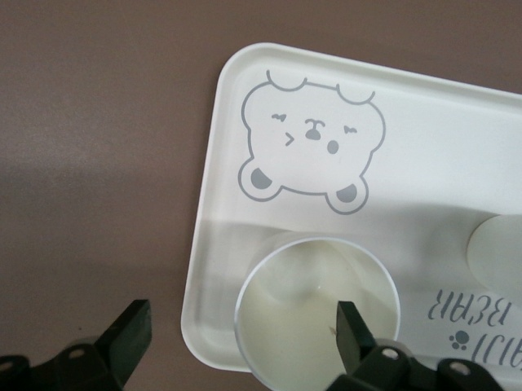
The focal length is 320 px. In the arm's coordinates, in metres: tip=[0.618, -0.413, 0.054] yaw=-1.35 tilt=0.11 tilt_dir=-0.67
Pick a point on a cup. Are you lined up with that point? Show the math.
Cup: at (303, 272)
Where the gripper would land: (243, 318)
Gap right in the picture ≈ 0.044 m
Gap up in the picture ≈ 0.008 m
Picture right, in the arm's axes = (cos(yaw), sin(yaw)) = (cos(-1.35), sin(-1.35)) = (0.219, -0.976)
Picture up, in the arm's axes = (-sin(yaw), cos(yaw)) = (0.976, 0.219)
Move = gap right · picture right + gap up · picture up = 0.044 · (0.219, -0.976) + 0.008 · (0.976, 0.219) = (0.017, -0.041) m
New position = tip + move = (0.618, -0.413) + (0.017, -0.041) = (0.635, -0.454) m
Distance to move = √(0.017² + (-0.041)²) = 0.044 m
Lined up (within 0.02 m)? 0.044 ≥ 0.02, so no
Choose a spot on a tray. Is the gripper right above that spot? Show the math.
Tray: at (392, 160)
Where the gripper would land: (243, 318)
Gap right in the picture ≈ 0.111 m
Gap up in the picture ≈ 0.087 m
Picture right, in the arm's axes = (cos(yaw), sin(yaw)) = (cos(-1.35), sin(-1.35)) = (0.219, -0.976)
Picture up, in the arm's axes = (-sin(yaw), cos(yaw)) = (0.976, 0.219)
Move = gap right · picture right + gap up · picture up = 0.111 · (0.219, -0.976) + 0.087 · (0.976, 0.219) = (0.109, -0.089) m
New position = tip + move = (0.618, -0.413) + (0.109, -0.089) = (0.727, -0.502) m
Distance to move = √(0.109² + (-0.089)²) = 0.141 m
Lined up (within 0.02 m)? 0.141 ≥ 0.02, so no
